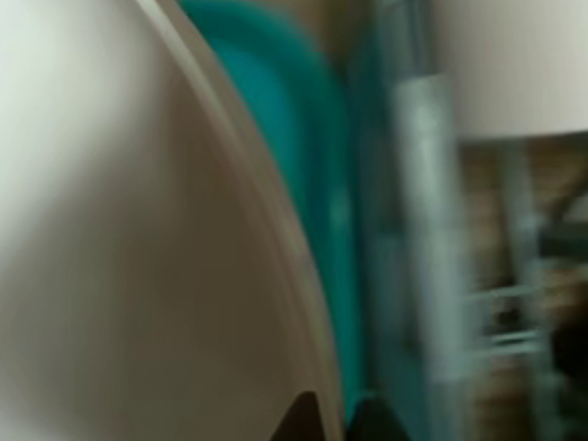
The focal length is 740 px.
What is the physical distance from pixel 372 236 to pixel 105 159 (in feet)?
0.44

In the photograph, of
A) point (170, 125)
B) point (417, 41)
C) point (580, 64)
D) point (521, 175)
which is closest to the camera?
point (170, 125)

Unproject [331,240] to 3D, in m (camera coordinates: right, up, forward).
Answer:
(0.013, -0.006, 0.245)

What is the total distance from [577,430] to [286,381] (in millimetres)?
173

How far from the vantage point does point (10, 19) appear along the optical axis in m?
0.11

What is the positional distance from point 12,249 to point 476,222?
16.1 centimetres

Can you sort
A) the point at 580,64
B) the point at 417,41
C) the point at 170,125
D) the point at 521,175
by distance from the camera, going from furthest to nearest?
the point at 521,175
the point at 417,41
the point at 580,64
the point at 170,125

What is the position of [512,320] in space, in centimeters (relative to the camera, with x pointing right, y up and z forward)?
(7.4, -3.3, 24.6)

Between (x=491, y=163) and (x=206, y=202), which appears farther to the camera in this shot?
(x=491, y=163)

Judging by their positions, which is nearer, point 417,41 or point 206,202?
point 206,202

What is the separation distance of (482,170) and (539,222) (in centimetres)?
2.6

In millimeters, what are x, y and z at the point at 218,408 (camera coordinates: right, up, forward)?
(-11, -28, 115)

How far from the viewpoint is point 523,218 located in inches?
9.70

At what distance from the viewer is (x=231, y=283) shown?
11.0 cm

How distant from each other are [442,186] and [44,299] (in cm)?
9.4

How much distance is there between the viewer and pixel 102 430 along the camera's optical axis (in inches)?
4.94

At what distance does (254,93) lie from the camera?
0.25 metres

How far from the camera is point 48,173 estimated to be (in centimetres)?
12.0

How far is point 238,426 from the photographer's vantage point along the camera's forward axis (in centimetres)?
11.3

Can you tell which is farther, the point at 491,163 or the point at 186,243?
the point at 491,163

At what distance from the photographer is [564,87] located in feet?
0.46

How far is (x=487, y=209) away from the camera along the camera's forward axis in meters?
0.25

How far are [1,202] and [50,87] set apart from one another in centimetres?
2.3
